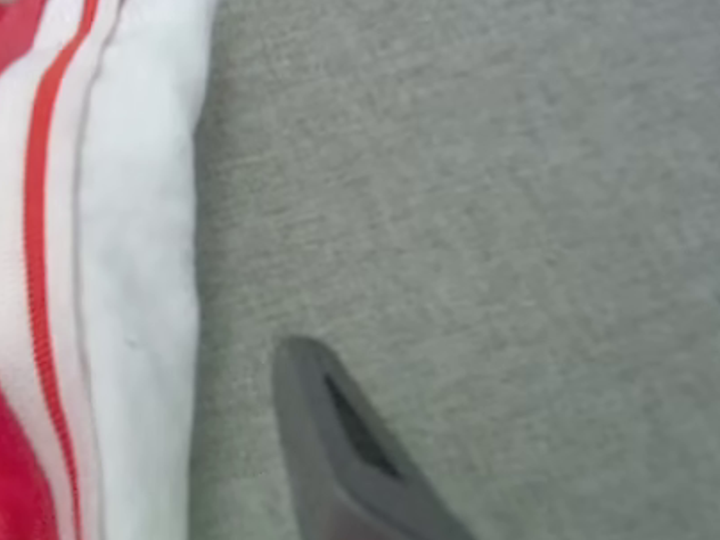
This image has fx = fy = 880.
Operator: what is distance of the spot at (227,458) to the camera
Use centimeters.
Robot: 13.7 cm from the camera.
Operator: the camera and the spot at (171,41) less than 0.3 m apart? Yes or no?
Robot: Yes.
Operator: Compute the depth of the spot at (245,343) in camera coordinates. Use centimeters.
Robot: It's 14.6 cm away.
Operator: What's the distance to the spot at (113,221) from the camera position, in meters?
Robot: I'd say 0.133 m.
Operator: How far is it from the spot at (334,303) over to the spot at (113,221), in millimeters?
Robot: I'd say 39 mm.
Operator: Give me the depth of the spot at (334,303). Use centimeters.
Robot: Around 14.9 cm.
